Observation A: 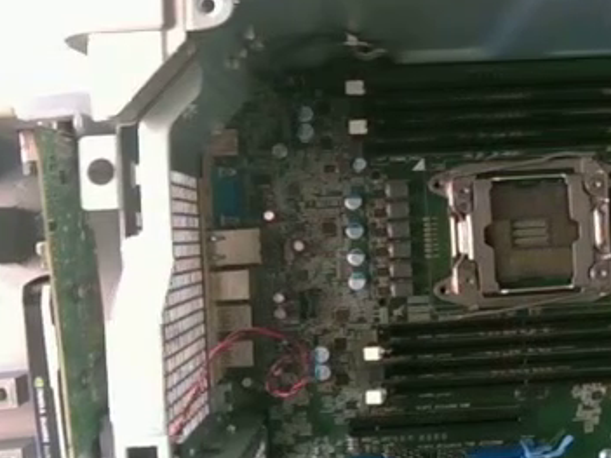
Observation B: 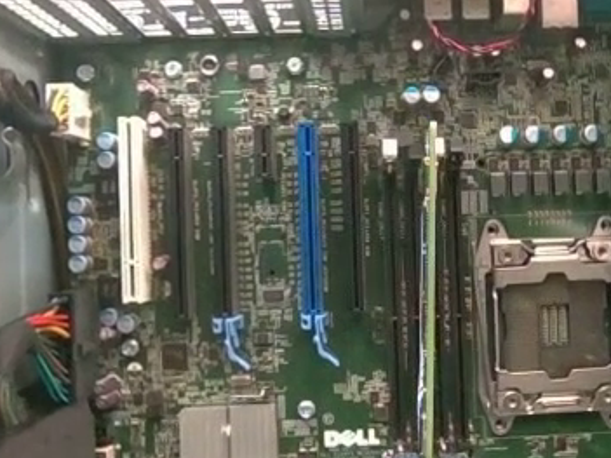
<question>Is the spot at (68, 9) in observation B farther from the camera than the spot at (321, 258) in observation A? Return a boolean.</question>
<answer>False</answer>
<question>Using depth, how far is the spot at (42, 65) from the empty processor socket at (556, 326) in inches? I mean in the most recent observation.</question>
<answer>About 10.7 inches.</answer>
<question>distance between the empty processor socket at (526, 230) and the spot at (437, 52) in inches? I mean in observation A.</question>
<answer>About 4.1 inches.</answer>
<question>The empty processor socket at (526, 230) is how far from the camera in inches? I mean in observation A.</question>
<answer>About 13.7 inches.</answer>
